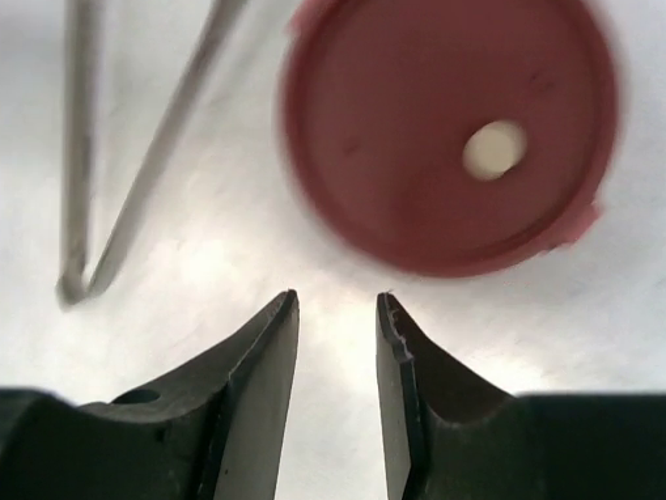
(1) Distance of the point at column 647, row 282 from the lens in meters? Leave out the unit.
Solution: 0.269
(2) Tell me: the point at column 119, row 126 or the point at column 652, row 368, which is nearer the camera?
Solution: point at column 652, row 368
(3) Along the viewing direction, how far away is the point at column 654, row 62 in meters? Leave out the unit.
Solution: 0.254
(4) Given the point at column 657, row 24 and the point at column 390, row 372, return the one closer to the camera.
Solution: point at column 390, row 372
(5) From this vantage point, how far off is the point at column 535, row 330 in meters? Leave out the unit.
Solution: 0.286
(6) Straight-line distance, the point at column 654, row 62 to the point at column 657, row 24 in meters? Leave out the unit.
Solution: 0.019
